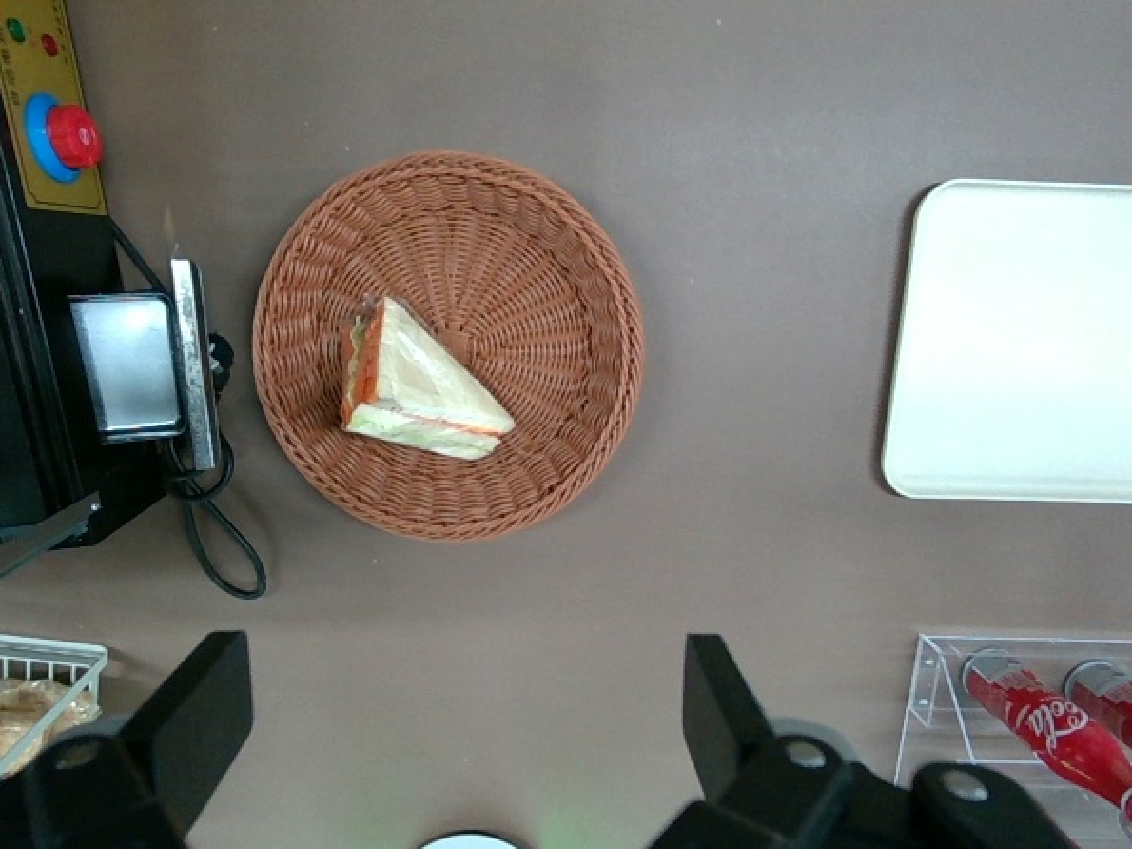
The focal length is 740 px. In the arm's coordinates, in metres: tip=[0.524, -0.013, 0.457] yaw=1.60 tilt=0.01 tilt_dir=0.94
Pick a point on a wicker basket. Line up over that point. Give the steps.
Wicker basket: at (470, 238)
Where the gripper would land: (504, 376)
Error right in the image ≈ -0.024 m
Error up in the image ≈ 0.109 m
Image right, in the arm's axes = (cos(yaw), sin(yaw)) = (cos(1.60), sin(1.60)) = (-0.029, 1.000)
Image up, in the arm's axes = (-sin(yaw), cos(yaw)) = (-1.000, -0.029)
Move = error right × image right + error up × image up = -0.024 × (-0.029, 1.000) + 0.109 × (-1.000, -0.029) = (-0.108, -0.027) m
New position = tip + move = (0.524, -0.013) + (-0.108, -0.027) = (0.416, -0.040) m
Distance to move = √((-0.108)² + (-0.027)²) = 0.111 m
Lined up before the move (within 0.02 m)? 0.111 ≥ 0.02, so no
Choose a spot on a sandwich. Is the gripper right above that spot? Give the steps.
Sandwich: at (411, 396)
Where the gripper would land: (504, 376)
Error right in the image ≈ -0.061 m
Error up in the image ≈ 0.000 m
Image right, in the arm's axes = (cos(yaw), sin(yaw)) = (cos(1.60), sin(1.60)) = (-0.029, 1.000)
Image up, in the arm's axes = (-sin(yaw), cos(yaw)) = (-1.000, -0.029)
Move = error right × image right + error up × image up = -0.061 × (-0.029, 1.000) + 0.000 × (-1.000, -0.029) = (0.002, -0.061) m
New position = tip + move = (0.524, -0.013) + (0.002, -0.061) = (0.526, -0.074) m
Distance to move = √(0.002² + (-0.061)²) = 0.061 m
Lined up (within 0.02 m)? 0.061 ≥ 0.02, so no
